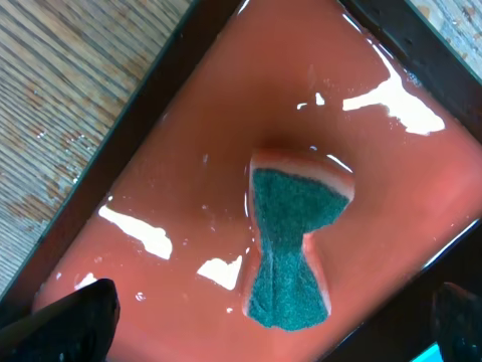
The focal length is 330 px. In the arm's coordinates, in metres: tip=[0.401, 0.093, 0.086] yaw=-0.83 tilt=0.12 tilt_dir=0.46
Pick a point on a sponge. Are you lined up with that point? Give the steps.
Sponge: at (290, 240)
Going straight down, the gripper lands at: (270, 210)
Offset right in the image ≈ 0.010 m
Offset up in the image ≈ -0.017 m
Image right, in the arm's axes = (cos(yaw), sin(yaw)) = (cos(-0.83), sin(-0.83)) = (0.675, -0.738)
Image up, in the arm's axes = (-sin(yaw), cos(yaw)) = (0.738, 0.675)
Move = offset right × image right + offset up × image up = 0.010 × (0.675, -0.738) + (-0.017) × (0.738, 0.675) = (-0.006, -0.019) m
Goal = tip + move = (0.401, 0.093) + (-0.006, -0.019) = (0.395, 0.074) m
Length of the move = √((-0.006)² + (-0.019)²) = 0.01992 m
Lined up (within 0.02 m)? 0.01992 < 0.02, so yes
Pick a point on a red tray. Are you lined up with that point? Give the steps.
Red tray: at (185, 151)
Going straight down, the gripper lands at: (270, 210)
Offset right in the image ≈ -0.043 m
Offset up in the image ≈ 0.021 m
Image right, in the arm's axes = (cos(yaw), sin(yaw)) = (cos(-0.83), sin(-0.83)) = (0.675, -0.738)
Image up, in the arm's axes = (-sin(yaw), cos(yaw)) = (0.738, 0.675)
Move = offset right × image right + offset up × image up = -0.043 × (0.675, -0.738) + 0.021 × (0.738, 0.675) = (-0.014, 0.046) m
Goal = tip + move = (0.401, 0.093) + (-0.014, 0.046) = (0.387, 0.139) m
Length of the move = √((-0.014)² + 0.046²) = 0.048 m
Lined up (within 0.02 m)? 0.048 ≥ 0.02, so no
